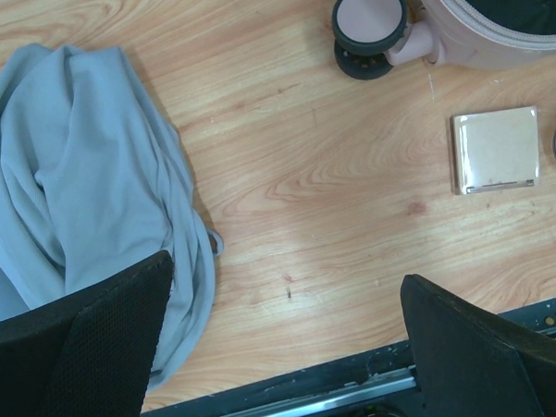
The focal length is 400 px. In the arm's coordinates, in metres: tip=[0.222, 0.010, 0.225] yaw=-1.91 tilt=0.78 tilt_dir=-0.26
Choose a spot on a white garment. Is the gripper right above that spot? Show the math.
White garment: pixel (70, 178)
Where the gripper would land: (306, 223)
Offset right in the image ≈ -0.173 m
Offset up in the image ≈ 0.037 m
Image right, in the arm's axes = (cos(yaw), sin(yaw)) = (cos(-1.91), sin(-1.91)) = (-0.333, -0.943)
Image up, in the arm's axes = (-sin(yaw), cos(yaw)) = (0.943, -0.333)
Move = offset right × image right + offset up × image up = -0.173 × (-0.333, -0.943) + 0.037 × (0.943, -0.333) = (0.092, 0.151) m
New position = tip + move = (0.222, 0.010) + (0.092, 0.151) = (0.314, 0.161) m
Distance to move = √(0.092² + 0.151²) = 0.177 m
Lined up (within 0.02 m)? 0.177 ≥ 0.02, so no
